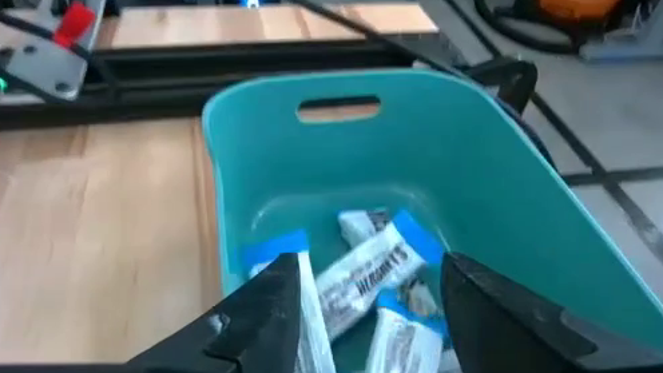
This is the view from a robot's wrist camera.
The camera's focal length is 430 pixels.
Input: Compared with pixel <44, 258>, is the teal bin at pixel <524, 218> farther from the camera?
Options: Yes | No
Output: No
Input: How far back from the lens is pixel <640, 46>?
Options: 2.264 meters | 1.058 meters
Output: 2.264 meters
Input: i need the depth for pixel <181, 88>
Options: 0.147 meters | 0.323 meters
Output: 0.323 meters
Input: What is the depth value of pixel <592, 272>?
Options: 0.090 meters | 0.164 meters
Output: 0.164 meters
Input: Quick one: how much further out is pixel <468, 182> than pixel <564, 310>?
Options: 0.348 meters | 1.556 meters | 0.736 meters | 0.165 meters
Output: 0.165 meters
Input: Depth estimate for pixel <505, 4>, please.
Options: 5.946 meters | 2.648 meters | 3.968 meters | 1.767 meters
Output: 2.648 meters
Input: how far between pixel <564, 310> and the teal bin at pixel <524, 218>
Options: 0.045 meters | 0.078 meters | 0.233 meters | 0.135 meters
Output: 0.135 meters
